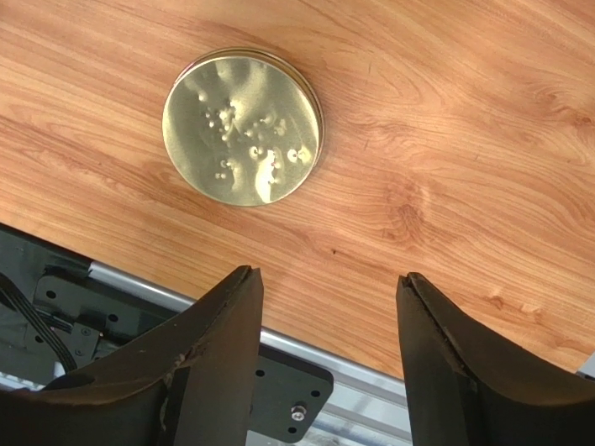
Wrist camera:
Find the distance between point 65,315 and the camera.
A: 7.7 inches
B: 14.2 inches
B: 14.2 inches
Checking: how far is point 229,100 from my camera right now?
A: 10.8 inches
B: 15.5 inches
C: 22.2 inches
A: 10.8 inches
How far is the gold lid at 242,131 from me, looking through this camera?
A: 48.5 inches
B: 101.2 inches
C: 23.2 inches
D: 11.1 inches
D: 11.1 inches
What is the distance between the camera and point 256,164?
A: 11.4 inches
B: 6.6 inches
C: 19.9 inches
D: 34.5 inches
A: 11.4 inches
